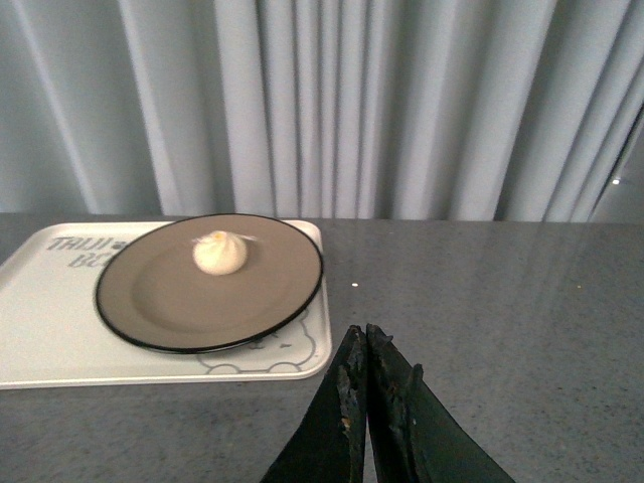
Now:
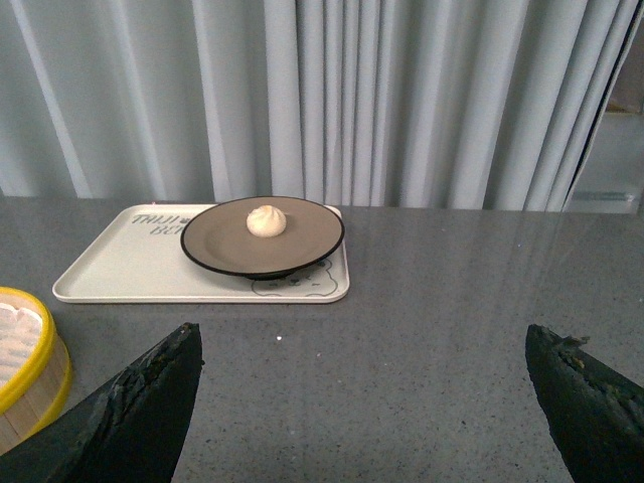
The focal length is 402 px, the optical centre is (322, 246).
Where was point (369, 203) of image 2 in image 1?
[356, 215]
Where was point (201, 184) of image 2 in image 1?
[145, 193]
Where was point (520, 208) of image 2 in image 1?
[540, 218]
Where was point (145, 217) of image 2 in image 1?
[66, 241]
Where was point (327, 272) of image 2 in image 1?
[301, 324]
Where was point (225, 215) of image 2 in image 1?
[165, 245]
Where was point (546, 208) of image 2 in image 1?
[572, 217]
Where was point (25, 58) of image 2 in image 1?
out of view
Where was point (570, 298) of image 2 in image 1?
[626, 357]
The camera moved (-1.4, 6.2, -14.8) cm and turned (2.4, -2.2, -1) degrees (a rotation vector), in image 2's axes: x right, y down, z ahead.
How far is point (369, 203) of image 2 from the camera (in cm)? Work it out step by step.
Match in image 1: (356, 215)
Lens distortion: small
Corrected for the turn = (356, 215) rotated by (-2.4, 2.2, 1) degrees = (372, 233)
Parallax in y = 233 - 203 = 30 px
Pixels from centre = 233 - 246 = -13 px
Depth = (focal length * move down - pixels from centre * move ahead) / parallax = (402 * 6.2 - (-13) * (-14.8)) / 30 = (2492.4 - 192.4) / 30 = 2300 / 30 = 76.7 cm
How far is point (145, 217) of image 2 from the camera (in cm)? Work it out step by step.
Match in image 1: (66, 241)
Lens distortion: small
Corrected for the turn = (66, 241) rotated by (-2.4, 2.2, 1) degrees = (87, 254)
Parallax in x = 87 - 145 = -58 px
Pixels from centre = 87 - 322 = -235 px
Depth = (focal length * move right - pixels from centre * move ahead) / parallax = (402 * (-1.4) - (-235) * (-14.8)) / (-58) = (-562.8 - 3478) / (-58) = -4040.8 / (-58) = 69.7 cm
